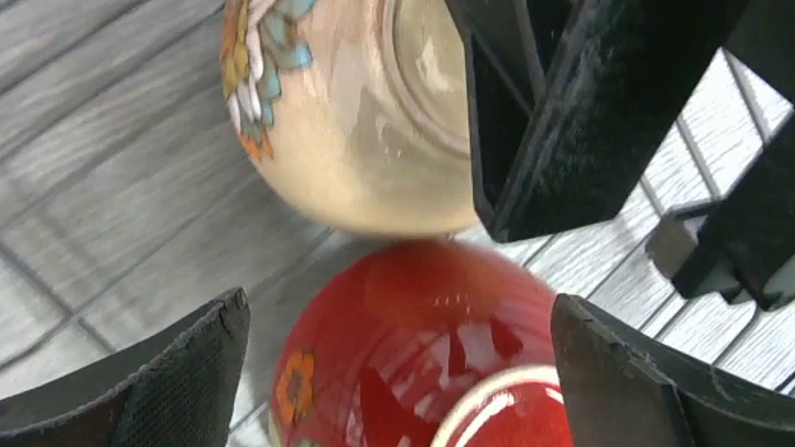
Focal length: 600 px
Operator: I want to know the distance between the gripper fingertips and the beige bowl at 342,58.
Robot: 62 millimeters
Operator: Estimate the left/right move needed to align the gripper with the dish rack at 99,201.
Robot: left: 99 millimeters
Operator: How long is a straight line from the fingertips to the red bowl at 420,431?
Robot: 31 millimeters
